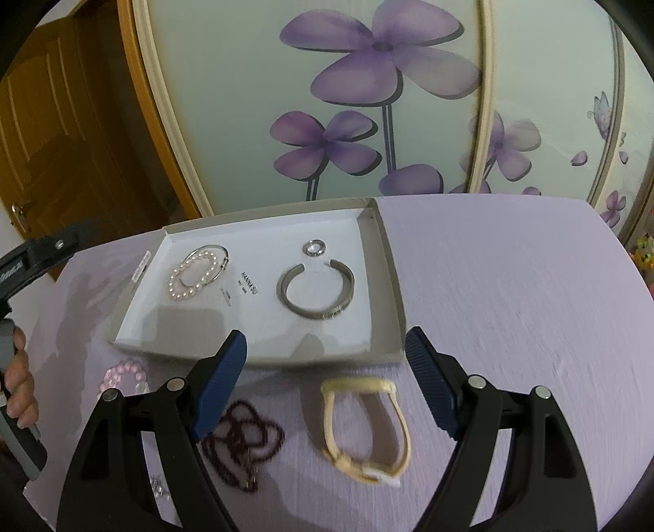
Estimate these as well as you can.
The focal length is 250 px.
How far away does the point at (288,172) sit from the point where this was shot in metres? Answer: 0.640 meters
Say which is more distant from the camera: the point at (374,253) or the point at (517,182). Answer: the point at (517,182)
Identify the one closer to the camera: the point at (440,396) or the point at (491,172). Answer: the point at (440,396)
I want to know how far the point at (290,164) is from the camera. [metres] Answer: 0.622 meters
